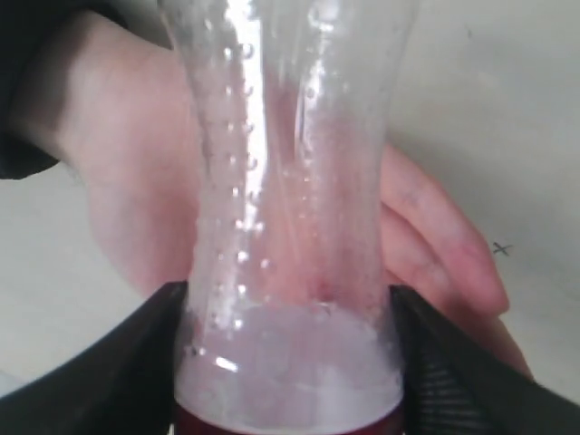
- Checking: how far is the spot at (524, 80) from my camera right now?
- approx. 17.9cm
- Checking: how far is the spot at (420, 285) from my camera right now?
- approx. 16.4cm
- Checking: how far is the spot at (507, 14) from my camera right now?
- approx. 16.8cm
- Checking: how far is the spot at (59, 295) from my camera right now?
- approx. 35.3cm
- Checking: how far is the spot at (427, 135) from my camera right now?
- approx. 20.2cm
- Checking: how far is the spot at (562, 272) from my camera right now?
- approx. 22.3cm
